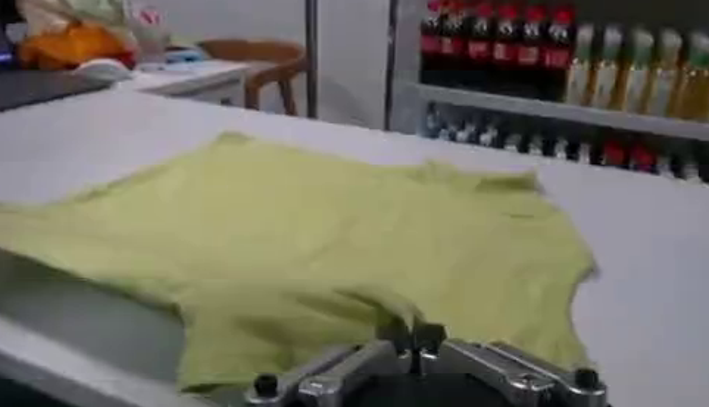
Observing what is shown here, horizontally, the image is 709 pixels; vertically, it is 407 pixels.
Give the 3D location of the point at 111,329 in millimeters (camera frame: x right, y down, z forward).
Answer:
(-168, 88, 347)

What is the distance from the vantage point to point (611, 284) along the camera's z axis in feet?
1.316

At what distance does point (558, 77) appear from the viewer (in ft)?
4.404

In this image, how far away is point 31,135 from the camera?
74.2 centimetres

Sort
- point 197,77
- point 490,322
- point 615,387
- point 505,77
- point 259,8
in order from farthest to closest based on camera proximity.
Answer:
1. point 259,8
2. point 505,77
3. point 197,77
4. point 490,322
5. point 615,387

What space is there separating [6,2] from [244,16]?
4.170 ft

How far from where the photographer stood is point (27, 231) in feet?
1.287

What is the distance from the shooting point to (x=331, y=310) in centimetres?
32.3

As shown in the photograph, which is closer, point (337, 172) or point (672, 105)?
point (337, 172)

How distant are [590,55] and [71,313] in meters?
1.333

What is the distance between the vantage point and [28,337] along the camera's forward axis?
340mm

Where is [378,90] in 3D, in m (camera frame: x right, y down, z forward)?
(0.111, -0.495, 2.171)

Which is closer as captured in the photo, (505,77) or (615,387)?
(615,387)

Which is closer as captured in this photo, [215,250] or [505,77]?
[215,250]

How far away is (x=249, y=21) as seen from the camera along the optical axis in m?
2.359

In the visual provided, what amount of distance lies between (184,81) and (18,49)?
0.385m

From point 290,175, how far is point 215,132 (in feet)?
0.720

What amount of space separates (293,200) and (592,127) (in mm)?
1265

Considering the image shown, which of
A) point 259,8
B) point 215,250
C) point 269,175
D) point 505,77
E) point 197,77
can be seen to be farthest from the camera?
point 259,8

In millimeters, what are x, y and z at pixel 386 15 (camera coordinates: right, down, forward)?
(134, -770, 2035)

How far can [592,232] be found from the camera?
1.600ft

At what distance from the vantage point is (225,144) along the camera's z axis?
0.717 metres

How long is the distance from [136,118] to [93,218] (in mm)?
389
